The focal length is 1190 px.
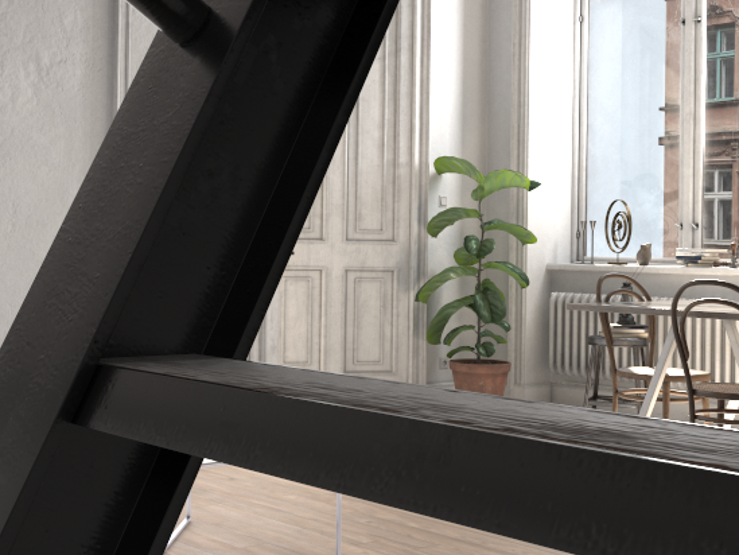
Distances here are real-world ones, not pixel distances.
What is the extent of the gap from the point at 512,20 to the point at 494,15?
0.17 metres

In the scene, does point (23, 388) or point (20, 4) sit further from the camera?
point (20, 4)

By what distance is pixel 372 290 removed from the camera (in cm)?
781

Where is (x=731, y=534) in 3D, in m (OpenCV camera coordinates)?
(0.08, 0.06, 0.28)

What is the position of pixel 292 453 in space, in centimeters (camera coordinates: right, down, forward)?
(-3, 6, 39)

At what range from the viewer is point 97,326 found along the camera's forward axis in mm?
503

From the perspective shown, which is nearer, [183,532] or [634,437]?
[634,437]

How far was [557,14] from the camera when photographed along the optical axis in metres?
8.24

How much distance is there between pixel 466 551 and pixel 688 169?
4288 mm

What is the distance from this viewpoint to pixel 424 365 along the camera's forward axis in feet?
26.0

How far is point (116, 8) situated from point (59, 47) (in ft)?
1.32

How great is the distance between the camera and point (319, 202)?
25.2 feet

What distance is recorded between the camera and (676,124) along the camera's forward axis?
7.85m

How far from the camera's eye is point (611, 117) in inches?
323

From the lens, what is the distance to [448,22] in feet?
26.4

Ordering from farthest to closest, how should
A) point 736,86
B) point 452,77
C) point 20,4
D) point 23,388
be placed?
point 452,77, point 736,86, point 20,4, point 23,388

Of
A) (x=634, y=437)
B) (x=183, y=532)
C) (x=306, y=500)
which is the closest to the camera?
(x=634, y=437)

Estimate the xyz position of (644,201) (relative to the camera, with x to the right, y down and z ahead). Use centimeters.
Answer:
(179, -50, 803)

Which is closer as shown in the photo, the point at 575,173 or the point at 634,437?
the point at 634,437

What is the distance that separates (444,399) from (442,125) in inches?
303

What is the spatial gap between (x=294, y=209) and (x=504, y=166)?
25.4 feet

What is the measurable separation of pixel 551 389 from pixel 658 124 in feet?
6.24

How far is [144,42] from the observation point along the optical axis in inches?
253
